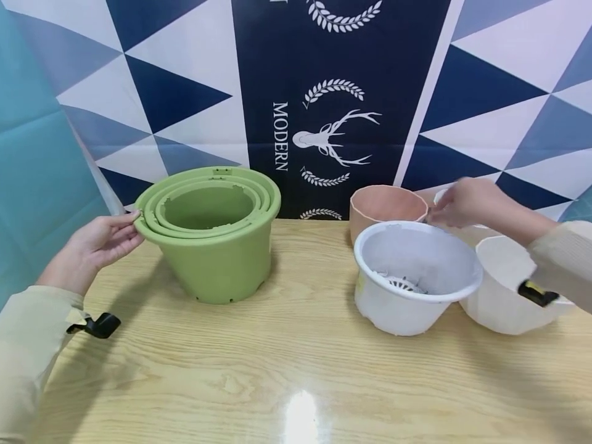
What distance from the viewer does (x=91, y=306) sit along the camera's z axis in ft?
1.652

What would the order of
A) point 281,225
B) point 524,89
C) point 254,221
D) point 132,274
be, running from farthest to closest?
point 281,225 → point 132,274 → point 524,89 → point 254,221

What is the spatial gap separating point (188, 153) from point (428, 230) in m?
0.482

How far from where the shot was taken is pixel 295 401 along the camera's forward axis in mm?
390

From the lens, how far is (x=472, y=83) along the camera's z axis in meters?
0.484

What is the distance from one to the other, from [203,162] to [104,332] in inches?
15.93

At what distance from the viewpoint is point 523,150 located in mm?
546

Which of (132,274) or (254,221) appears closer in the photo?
(254,221)

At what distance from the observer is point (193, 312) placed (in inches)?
19.76

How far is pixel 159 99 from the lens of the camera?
0.511 meters

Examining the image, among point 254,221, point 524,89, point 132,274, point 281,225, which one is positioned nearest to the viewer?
point 254,221

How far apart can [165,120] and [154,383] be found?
498 millimetres

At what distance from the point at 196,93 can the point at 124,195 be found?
410 mm

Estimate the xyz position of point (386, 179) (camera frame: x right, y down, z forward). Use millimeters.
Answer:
(184, -98, 620)

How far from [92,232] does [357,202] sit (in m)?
0.492

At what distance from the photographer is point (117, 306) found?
50.7 centimetres

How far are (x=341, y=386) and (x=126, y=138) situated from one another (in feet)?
2.036

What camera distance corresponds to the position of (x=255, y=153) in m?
0.591

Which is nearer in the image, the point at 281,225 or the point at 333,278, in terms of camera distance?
the point at 333,278

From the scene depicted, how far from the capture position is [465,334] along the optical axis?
48.2cm

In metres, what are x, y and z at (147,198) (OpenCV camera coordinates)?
(-0.246, -0.043, 0.465)

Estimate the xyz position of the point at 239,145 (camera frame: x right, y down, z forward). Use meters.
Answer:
(-0.119, -0.179, 0.603)

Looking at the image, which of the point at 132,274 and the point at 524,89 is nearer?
the point at 524,89
